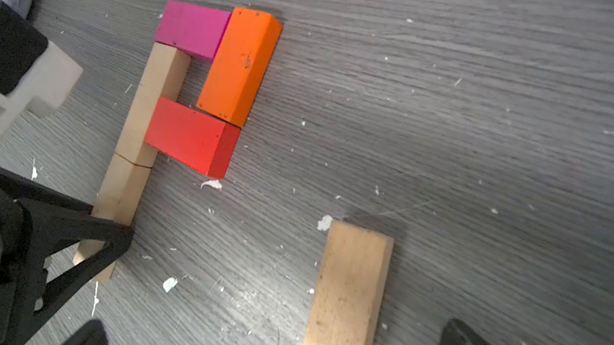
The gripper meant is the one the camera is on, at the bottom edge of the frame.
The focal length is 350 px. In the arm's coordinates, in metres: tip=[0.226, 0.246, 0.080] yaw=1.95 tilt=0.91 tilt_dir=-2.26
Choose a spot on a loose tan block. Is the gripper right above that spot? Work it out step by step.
Loose tan block: pixel (345, 324)
Where the gripper would land: (351, 309)
Error right in the image ≈ -0.003 m
Error up in the image ≈ -0.005 m
Image right, in the arm's axes = (cos(yaw), sin(yaw)) = (cos(1.95), sin(1.95)) = (-0.370, 0.929)
Image up, in the arm's axes = (-sin(yaw), cos(yaw)) = (-0.929, -0.370)
Move = error right × image right + error up × image up = -0.003 × (-0.370, 0.929) + (-0.005) × (-0.929, -0.370) = (0.006, -0.001) m
Target = tip + move = (0.226, 0.246) + (0.006, -0.001) = (0.232, 0.245) m
Length of the move = √(0.006² + (-0.001)²) = 0.006 m
Lined up (within 0.02 m)? 0.006 < 0.02, so yes
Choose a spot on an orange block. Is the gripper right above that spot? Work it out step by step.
Orange block: pixel (241, 66)
Where the gripper would land: (351, 309)
Error right in the image ≈ -0.055 m
Error up in the image ≈ 0.111 m
Image right, in the arm's axes = (cos(yaw), sin(yaw)) = (cos(1.95), sin(1.95)) = (-0.370, 0.929)
Image up, in the arm's axes = (-sin(yaw), cos(yaw)) = (-0.929, -0.370)
Move = error right × image right + error up × image up = -0.055 × (-0.370, 0.929) + 0.111 × (-0.929, -0.370) = (-0.083, -0.092) m
Target = tip + move = (0.226, 0.246) + (-0.083, -0.092) = (0.143, 0.154) m
Length of the move = √((-0.083)² + (-0.092)²) = 0.124 m
Lined up (within 0.02 m)? 0.124 ≥ 0.02, so no
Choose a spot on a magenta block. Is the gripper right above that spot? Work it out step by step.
Magenta block: pixel (195, 27)
Where the gripper would land: (351, 309)
Error right in the image ≈ -0.091 m
Error up in the image ≈ 0.144 m
Image right, in the arm's axes = (cos(yaw), sin(yaw)) = (cos(1.95), sin(1.95)) = (-0.370, 0.929)
Image up, in the arm's axes = (-sin(yaw), cos(yaw)) = (-0.929, -0.370)
Move = error right × image right + error up × image up = -0.091 × (-0.370, 0.929) + 0.144 × (-0.929, -0.370) = (-0.100, -0.138) m
Target = tip + move = (0.226, 0.246) + (-0.100, -0.138) = (0.126, 0.108) m
Length of the move = √((-0.100)² + (-0.138)²) = 0.170 m
Lined up (within 0.02 m)? 0.170 ≥ 0.02, so no
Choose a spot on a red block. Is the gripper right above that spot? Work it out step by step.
Red block: pixel (192, 140)
Where the gripper would land: (351, 309)
Error right in the image ≈ -0.090 m
Error up in the image ≈ 0.077 m
Image right, in the arm's axes = (cos(yaw), sin(yaw)) = (cos(1.95), sin(1.95)) = (-0.370, 0.929)
Image up, in the arm's axes = (-sin(yaw), cos(yaw)) = (-0.929, -0.370)
Move = error right × image right + error up × image up = -0.090 × (-0.370, 0.929) + 0.077 × (-0.929, -0.370) = (-0.038, -0.112) m
Target = tip + move = (0.226, 0.246) + (-0.038, -0.112) = (0.188, 0.134) m
Length of the move = √((-0.038)² + (-0.112)²) = 0.118 m
Lined up (within 0.02 m)? 0.118 ≥ 0.02, so no
